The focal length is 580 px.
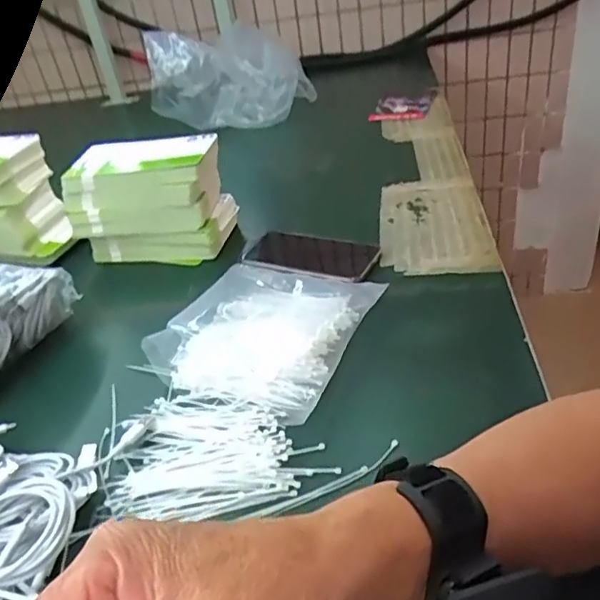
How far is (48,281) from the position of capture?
0.594 m

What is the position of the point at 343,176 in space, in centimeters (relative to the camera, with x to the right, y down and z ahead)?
(6.6, -19.0, 88.6)

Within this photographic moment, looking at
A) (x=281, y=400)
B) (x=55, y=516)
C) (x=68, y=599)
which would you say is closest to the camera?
(x=68, y=599)

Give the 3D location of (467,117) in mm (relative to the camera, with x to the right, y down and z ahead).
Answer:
(369, -402, 1270)

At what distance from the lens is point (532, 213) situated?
154.3 centimetres

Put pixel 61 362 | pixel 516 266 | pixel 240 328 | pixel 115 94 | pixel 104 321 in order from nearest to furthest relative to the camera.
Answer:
pixel 240 328
pixel 61 362
pixel 104 321
pixel 115 94
pixel 516 266

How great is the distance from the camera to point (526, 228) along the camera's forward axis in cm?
158.4

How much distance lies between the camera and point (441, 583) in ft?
0.834

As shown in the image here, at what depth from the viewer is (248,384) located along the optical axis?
518 mm

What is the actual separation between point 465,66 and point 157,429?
114.3 cm

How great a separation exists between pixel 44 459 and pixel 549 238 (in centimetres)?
148.8

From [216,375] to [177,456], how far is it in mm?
87

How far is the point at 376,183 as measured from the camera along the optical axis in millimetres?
862

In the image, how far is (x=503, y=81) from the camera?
3.957 feet

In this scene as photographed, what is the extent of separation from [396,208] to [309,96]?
17.24 inches

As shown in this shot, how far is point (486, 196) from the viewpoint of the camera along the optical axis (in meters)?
1.491

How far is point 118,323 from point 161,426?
275 millimetres

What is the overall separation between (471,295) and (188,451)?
1.036ft

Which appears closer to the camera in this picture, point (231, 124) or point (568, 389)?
point (231, 124)

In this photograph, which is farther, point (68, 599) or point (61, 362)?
point (61, 362)

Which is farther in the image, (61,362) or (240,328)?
(61,362)

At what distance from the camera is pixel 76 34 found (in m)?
1.182

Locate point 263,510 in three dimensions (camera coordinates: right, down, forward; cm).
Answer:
(-2.7, 15.5, 42.4)
